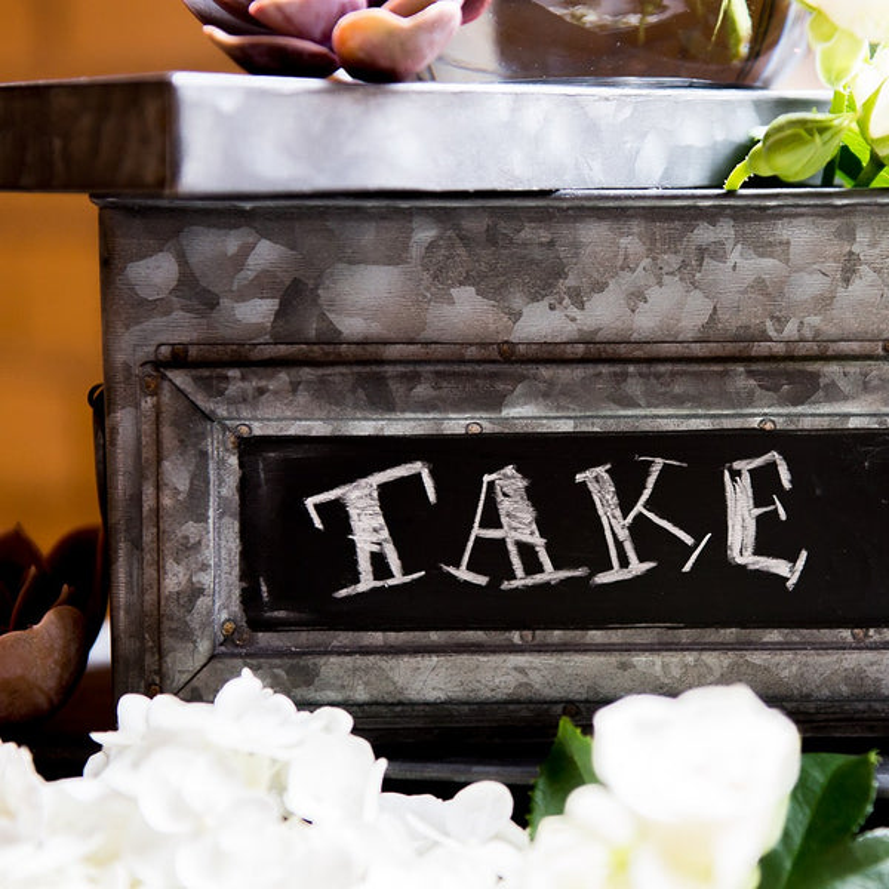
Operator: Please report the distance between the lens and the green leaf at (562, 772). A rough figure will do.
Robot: 20 inches
